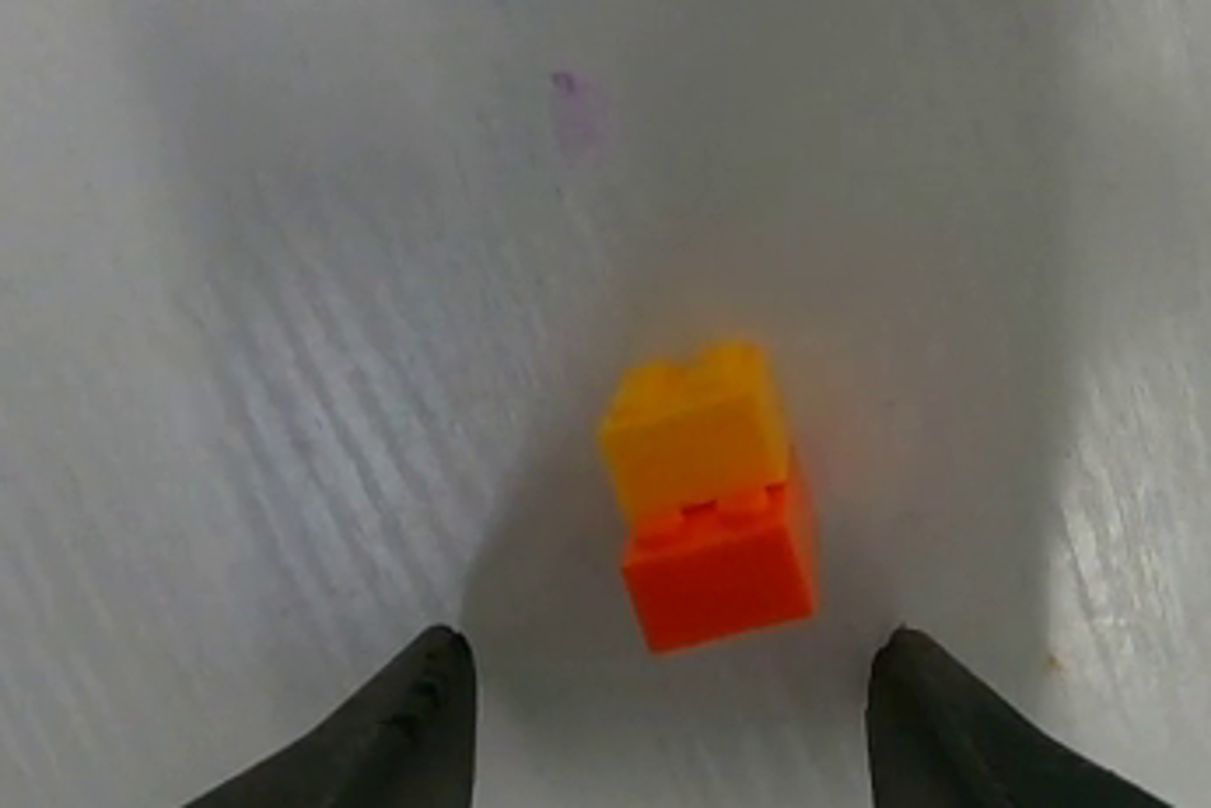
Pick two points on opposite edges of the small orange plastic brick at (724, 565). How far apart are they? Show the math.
Physical size ≈ 1.2 cm
Endpoints: (705, 505), (745, 631)
Size in pixels = √((745 − 705)² + (631 − 505)²) = 132 px
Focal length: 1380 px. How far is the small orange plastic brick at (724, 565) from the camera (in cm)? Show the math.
Distance from the camera = focal length × physical size ÷ size in pixels = 1380 × 1.2 ÷ 132 = 12.5 cm
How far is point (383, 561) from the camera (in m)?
0.152
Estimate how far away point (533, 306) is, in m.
0.141
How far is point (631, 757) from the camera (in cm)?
15.8
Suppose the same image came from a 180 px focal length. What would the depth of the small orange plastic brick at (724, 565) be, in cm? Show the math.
Distance from the camera = focal length × physical size ÷ size in pixels = 180 × 1.2 ÷ 132 = 1.6 cm
